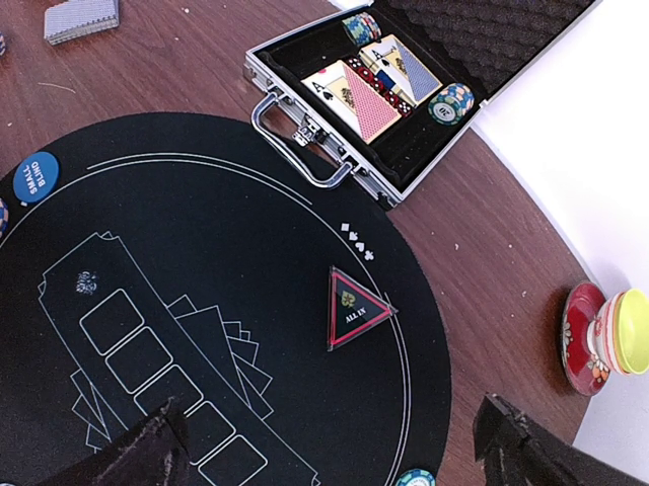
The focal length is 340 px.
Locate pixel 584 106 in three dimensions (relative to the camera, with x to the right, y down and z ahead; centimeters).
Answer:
(30.1, -15.8, 30.8)

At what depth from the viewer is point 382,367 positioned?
276mm

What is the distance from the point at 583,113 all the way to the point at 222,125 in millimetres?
405

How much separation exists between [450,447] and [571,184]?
1.201 feet

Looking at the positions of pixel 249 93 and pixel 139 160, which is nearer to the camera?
pixel 139 160

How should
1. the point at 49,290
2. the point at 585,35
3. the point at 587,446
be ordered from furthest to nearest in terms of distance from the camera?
the point at 587,446 → the point at 585,35 → the point at 49,290

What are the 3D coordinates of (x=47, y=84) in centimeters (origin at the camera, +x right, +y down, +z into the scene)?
(-29.0, -16.0, 24.5)

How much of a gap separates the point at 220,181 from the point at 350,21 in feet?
0.801

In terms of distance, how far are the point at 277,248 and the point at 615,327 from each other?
1.306 ft

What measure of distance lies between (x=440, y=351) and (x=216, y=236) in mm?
223

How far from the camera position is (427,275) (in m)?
0.318

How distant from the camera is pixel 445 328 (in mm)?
308

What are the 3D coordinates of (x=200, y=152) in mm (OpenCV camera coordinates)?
(-112, -76, 278)

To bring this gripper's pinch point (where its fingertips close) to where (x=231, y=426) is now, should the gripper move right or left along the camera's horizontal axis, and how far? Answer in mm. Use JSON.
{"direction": "left", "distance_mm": 75}

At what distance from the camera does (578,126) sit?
33.0 cm

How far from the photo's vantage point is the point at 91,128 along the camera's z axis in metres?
0.250

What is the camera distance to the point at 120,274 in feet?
0.751

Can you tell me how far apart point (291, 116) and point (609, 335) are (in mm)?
444

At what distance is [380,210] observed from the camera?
12.57 inches

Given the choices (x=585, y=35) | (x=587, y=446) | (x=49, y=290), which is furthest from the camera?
(x=587, y=446)

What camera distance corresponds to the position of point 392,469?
250mm

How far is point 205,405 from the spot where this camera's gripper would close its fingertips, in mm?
175

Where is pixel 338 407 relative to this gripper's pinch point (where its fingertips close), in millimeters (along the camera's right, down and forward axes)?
(5, 80, 162)

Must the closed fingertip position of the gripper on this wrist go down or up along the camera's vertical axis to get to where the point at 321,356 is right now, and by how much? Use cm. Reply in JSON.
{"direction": "down", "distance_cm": 3.8}

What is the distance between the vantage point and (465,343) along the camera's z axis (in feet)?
1.020

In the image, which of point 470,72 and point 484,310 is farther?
point 470,72
